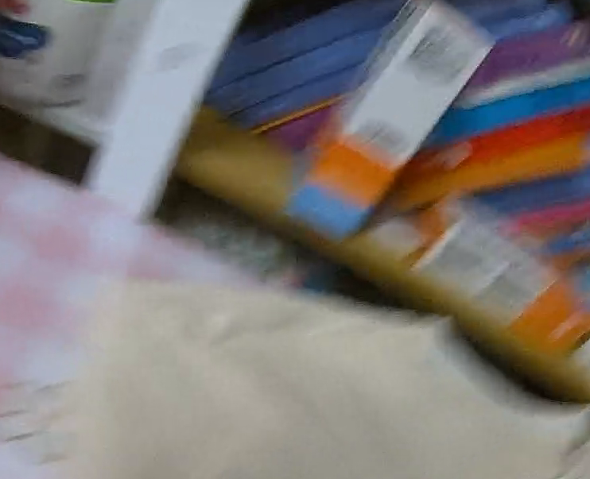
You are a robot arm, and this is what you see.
In camera coordinates, point column 139, row 255 has a depth of 33.0 centimetres.
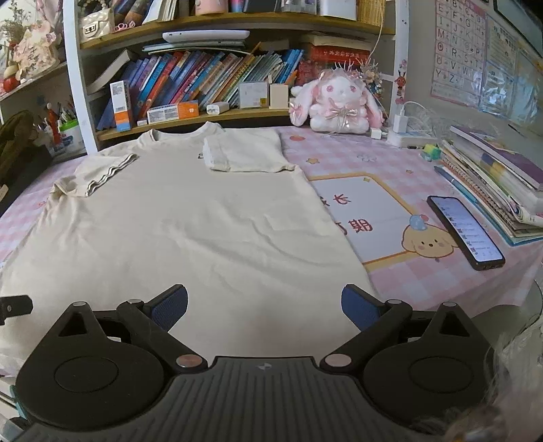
In camera coordinates, point column 451, row 182 has a depth of 40.3 centimetres.
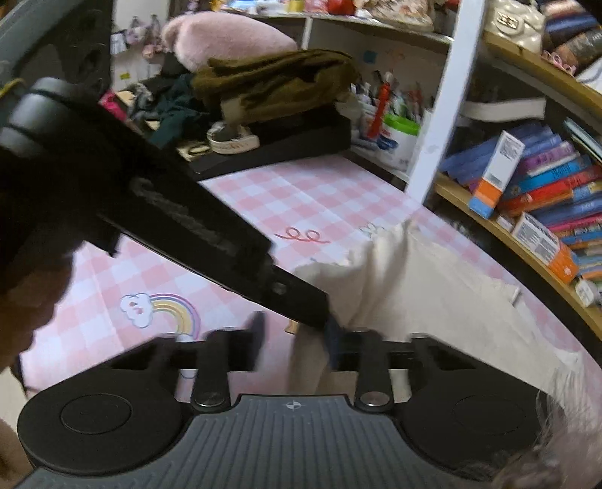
In camera coordinates, point column 193, row 155 has a depth of 40.3 centimetres.
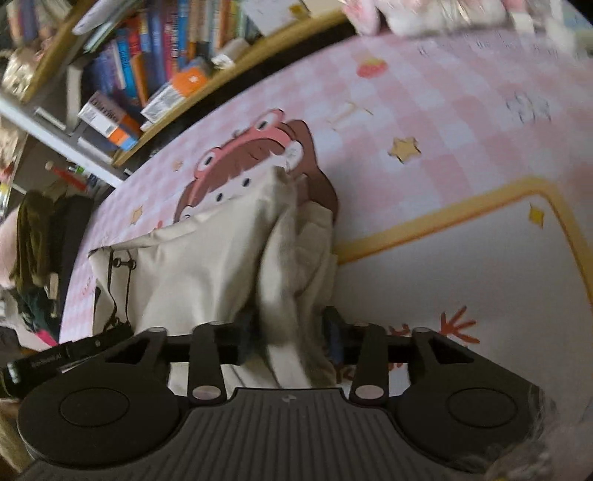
In camera coordinates, point column 491, row 271 has a depth of 12.5 centimetres.
